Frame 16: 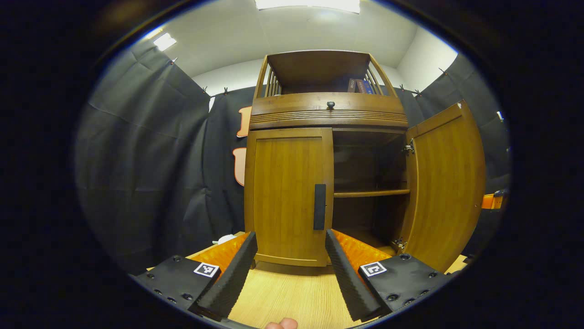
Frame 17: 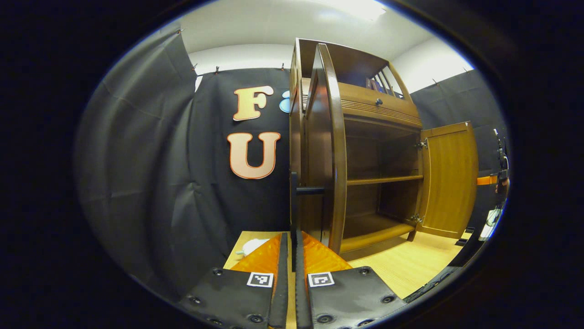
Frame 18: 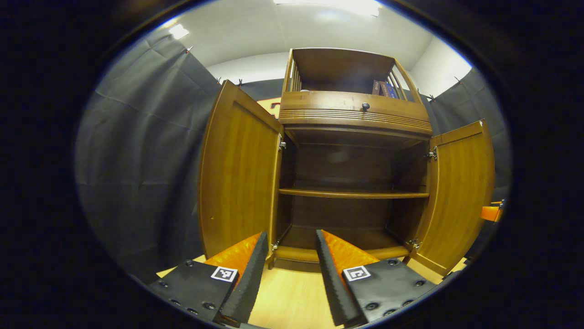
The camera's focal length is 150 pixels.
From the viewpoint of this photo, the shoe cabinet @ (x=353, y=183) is 28.9 inches away.
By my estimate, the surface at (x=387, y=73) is 22.2 inches from the camera.
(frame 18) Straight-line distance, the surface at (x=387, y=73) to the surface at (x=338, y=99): 23.3 inches.
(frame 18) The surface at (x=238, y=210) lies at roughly 10.8 inches from the camera.
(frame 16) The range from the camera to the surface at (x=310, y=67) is 27.2 inches.
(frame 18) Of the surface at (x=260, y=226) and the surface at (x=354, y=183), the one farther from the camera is the surface at (x=354, y=183).
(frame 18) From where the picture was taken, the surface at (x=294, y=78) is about 24.6 inches away.
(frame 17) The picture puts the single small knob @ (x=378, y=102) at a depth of 16.2 inches.
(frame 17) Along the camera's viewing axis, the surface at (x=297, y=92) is 16.2 inches out.
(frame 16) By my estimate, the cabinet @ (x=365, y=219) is 27.9 inches from the camera.
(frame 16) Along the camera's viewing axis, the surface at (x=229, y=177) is 41.9 inches out.
